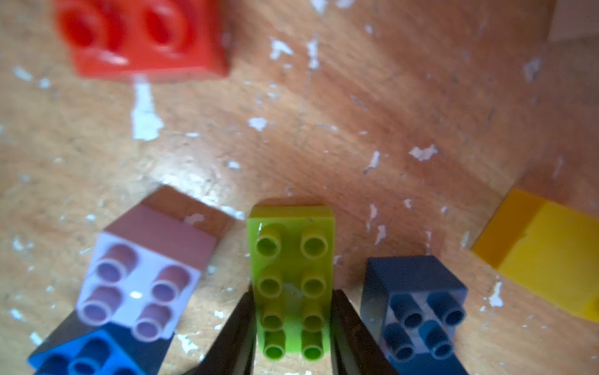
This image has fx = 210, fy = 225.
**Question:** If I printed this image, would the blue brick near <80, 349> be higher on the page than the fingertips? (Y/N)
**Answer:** N.

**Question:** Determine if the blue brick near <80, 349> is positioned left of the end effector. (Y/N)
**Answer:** Y.

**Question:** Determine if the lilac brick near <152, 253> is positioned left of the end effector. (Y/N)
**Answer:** Y.

